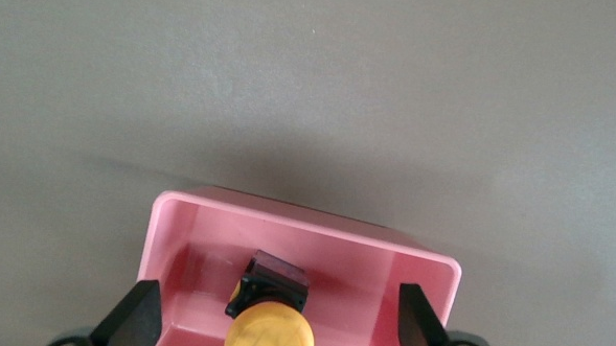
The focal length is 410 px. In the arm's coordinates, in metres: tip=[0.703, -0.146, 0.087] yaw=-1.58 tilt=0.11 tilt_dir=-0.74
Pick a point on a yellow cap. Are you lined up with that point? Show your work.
Yellow cap: at (269, 345)
Where the gripper would land: (281, 237)
Gap right in the picture ≈ -0.006 m
Gap up in the picture ≈ -0.026 m
Picture right, in the arm's axes = (cos(yaw), sin(yaw)) = (cos(-1.58), sin(-1.58)) = (-0.009, -1.000)
Picture up, in the arm's axes = (-sin(yaw), cos(yaw)) = (1.000, -0.009)
Move = gap right · picture right + gap up · picture up = -0.006 · (-0.009, -1.000) + (-0.026) · (1.000, -0.009) = (-0.026, 0.006) m
New position = tip + move = (0.703, -0.146) + (-0.026, 0.006) = (0.677, -0.140) m
Length of the move = √((-0.026)² + 0.006²) = 0.027 m
Lined up (within 0.02 m)? 0.027 ≥ 0.02, so no
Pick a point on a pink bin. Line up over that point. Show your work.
Pink bin: at (206, 233)
Where the gripper would land: (281, 237)
Gap right in the picture ≈ -0.045 m
Gap up in the picture ≈ 0.004 m
Picture right, in the arm's axes = (cos(yaw), sin(yaw)) = (cos(-1.58), sin(-1.58)) = (-0.009, -1.000)
Picture up, in the arm's axes = (-sin(yaw), cos(yaw)) = (1.000, -0.009)
Move = gap right · picture right + gap up · picture up = -0.045 · (-0.009, -1.000) + 0.004 · (1.000, -0.009) = (0.004, 0.045) m
New position = tip + move = (0.703, -0.146) + (0.004, 0.045) = (0.707, -0.101) m
Length of the move = √(0.004² + 0.045²) = 0.045 m
Lined up before the move (within 0.02 m)? 0.045 ≥ 0.02, so no
